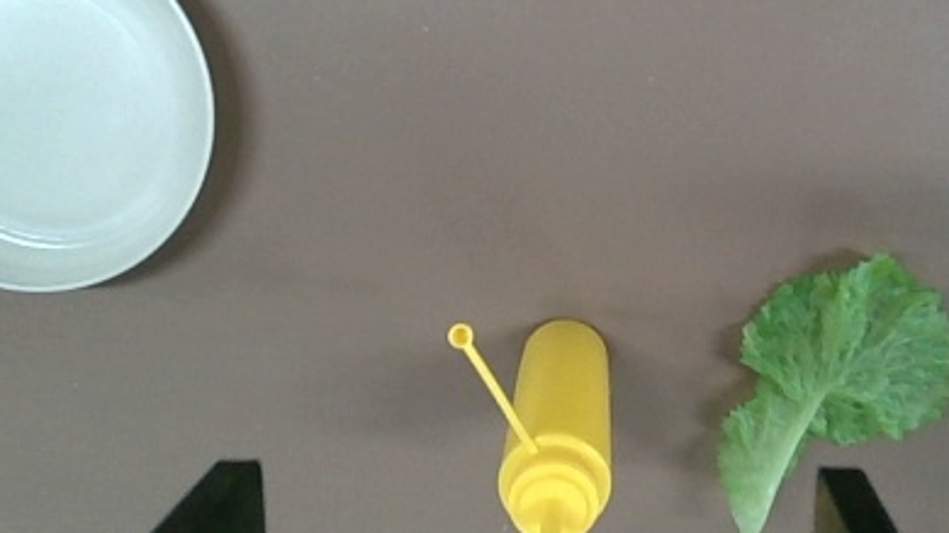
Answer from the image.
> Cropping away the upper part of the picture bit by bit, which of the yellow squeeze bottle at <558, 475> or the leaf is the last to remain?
The yellow squeeze bottle
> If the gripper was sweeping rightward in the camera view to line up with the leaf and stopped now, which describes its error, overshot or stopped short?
Stopped short
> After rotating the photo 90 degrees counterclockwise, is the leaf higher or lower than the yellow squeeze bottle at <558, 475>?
Higher
